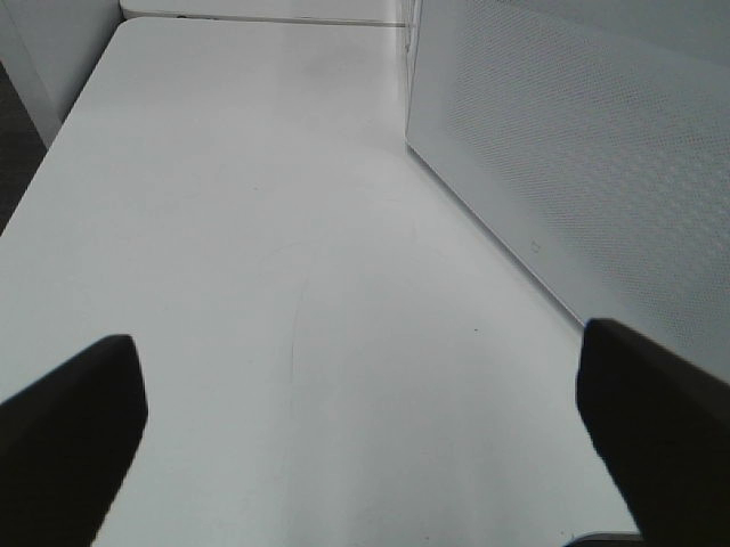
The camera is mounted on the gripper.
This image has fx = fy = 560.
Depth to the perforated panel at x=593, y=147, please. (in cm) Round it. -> It's 35 centimeters away.
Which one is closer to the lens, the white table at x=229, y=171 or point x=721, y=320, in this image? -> It looks like point x=721, y=320 is nearer.
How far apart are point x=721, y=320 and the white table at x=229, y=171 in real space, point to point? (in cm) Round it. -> I get 40 centimeters.
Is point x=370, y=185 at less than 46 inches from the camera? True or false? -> true
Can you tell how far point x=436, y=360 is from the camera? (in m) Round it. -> Depth: 0.41 meters.
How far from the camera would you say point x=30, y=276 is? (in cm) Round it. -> 44 centimeters.
